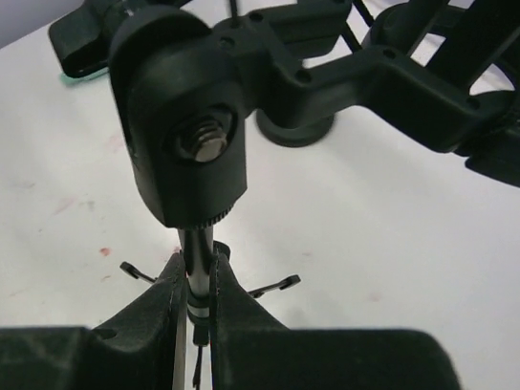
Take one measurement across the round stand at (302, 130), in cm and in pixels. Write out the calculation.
Physical span ≈ 8.9 cm
Opposite edges: (259, 127), (327, 132)
Apparent span = √((327 − 259)² + (132 − 127)²) = 68 px
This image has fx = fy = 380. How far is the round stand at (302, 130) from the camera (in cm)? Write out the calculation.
Depth = focal length × physical span / apparent span = 380 × 8.9 / 68 = 49.7 cm
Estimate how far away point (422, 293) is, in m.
0.394
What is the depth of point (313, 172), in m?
0.476
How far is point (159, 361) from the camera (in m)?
0.058
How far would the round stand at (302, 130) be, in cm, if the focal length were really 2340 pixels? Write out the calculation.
Depth = focal length × physical span / apparent span = 2340 × 8.9 / 68 = 306.3 cm
